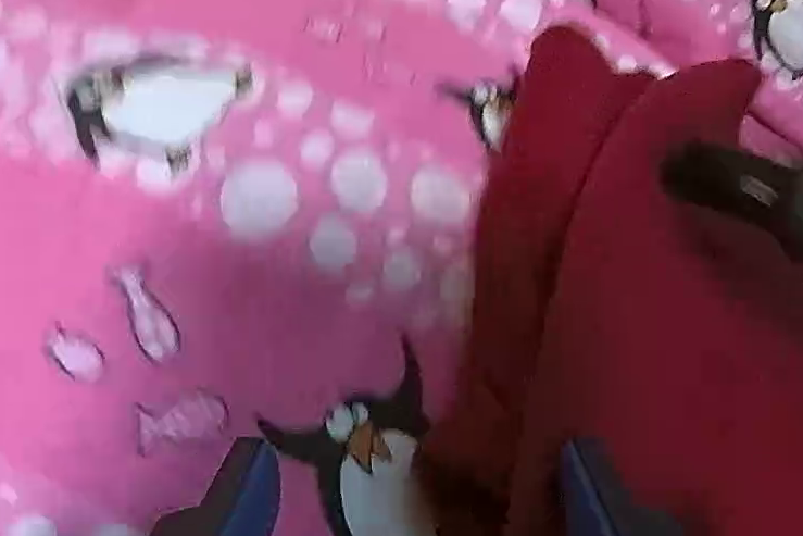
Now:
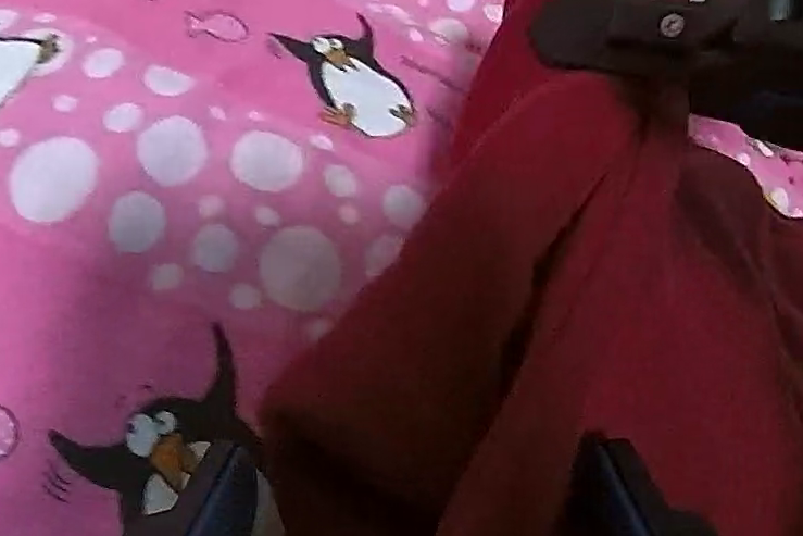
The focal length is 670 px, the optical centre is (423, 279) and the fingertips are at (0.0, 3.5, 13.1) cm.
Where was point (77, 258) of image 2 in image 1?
[283, 272]
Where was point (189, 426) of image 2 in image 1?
[379, 418]
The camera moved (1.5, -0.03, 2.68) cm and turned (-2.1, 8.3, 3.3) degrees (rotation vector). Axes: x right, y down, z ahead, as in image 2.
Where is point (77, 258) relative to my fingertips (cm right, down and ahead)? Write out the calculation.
Same point in image 1: (283, 272)
Lens distortion: too large to triangulate
Depth: about 12.6 cm
Right of the camera: about -7.2 cm
Down from the camera: about -0.4 cm
Offset = (right, down, depth) - fingertips = (-7.2, -0.4, 12.6) - (0.0, 3.5, 13.1) = (-7.2, -3.9, -0.5) cm
Would the fingertips close on that exact spot? no
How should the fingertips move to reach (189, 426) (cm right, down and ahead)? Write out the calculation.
Same point in image 1: (379, 418)
Lens distortion: too large to triangulate
Depth: about 12.1 cm
Right of the camera: about -4.5 cm
Down from the camera: about 2.8 cm
Offset = (right, down, depth) - fingertips = (-4.5, 2.8, 12.1) - (0.0, 3.5, 13.1) = (-4.5, -0.7, -1.0) cm
Would the fingertips close on that exact spot? maybe
